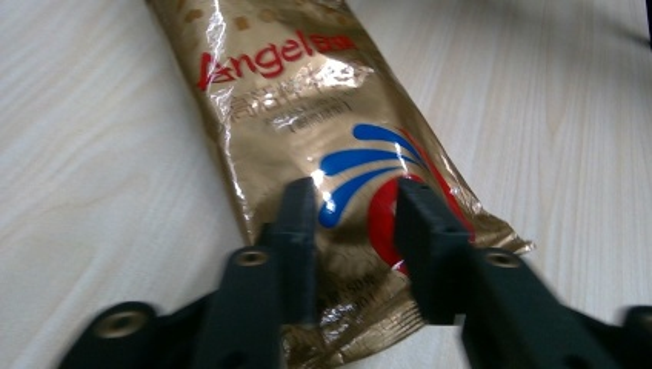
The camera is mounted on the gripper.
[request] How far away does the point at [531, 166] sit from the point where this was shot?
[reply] 16.4 centimeters
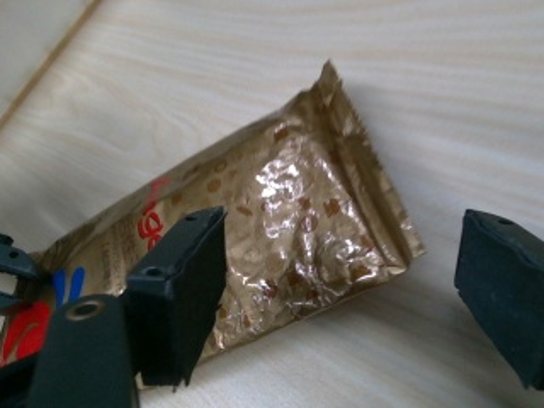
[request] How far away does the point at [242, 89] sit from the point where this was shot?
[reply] 20.0 centimeters
